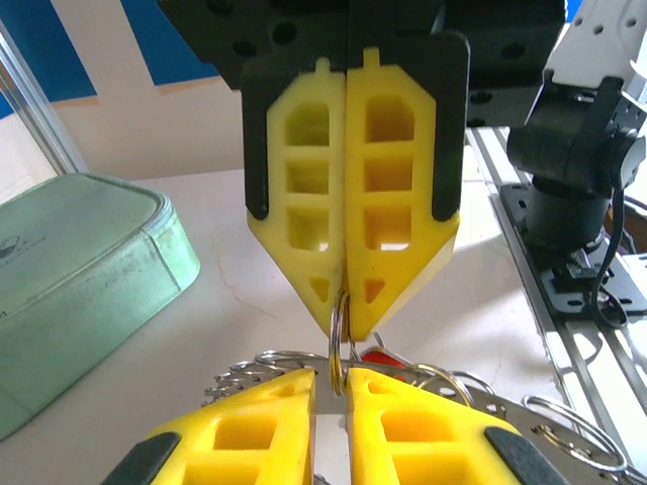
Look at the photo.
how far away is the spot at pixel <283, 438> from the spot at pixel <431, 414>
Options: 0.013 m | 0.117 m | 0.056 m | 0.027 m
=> 0.027 m
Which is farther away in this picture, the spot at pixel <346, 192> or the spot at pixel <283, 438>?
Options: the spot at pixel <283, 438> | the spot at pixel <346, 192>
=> the spot at pixel <346, 192>
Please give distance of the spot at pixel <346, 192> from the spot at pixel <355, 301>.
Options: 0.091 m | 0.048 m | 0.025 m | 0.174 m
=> 0.025 m
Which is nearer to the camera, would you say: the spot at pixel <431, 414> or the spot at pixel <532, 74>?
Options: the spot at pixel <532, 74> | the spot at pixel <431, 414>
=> the spot at pixel <431, 414>
